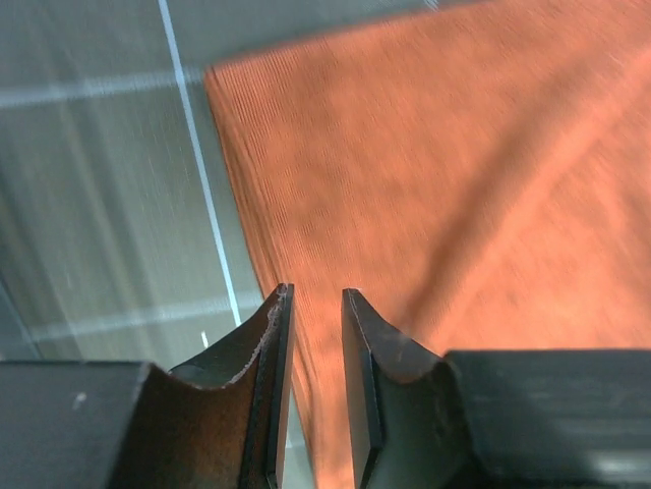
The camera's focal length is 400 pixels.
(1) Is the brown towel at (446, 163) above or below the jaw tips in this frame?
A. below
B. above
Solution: B.
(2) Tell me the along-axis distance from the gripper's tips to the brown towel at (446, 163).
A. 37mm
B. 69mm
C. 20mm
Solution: B.
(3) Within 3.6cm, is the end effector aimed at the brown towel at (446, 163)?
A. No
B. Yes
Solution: A.
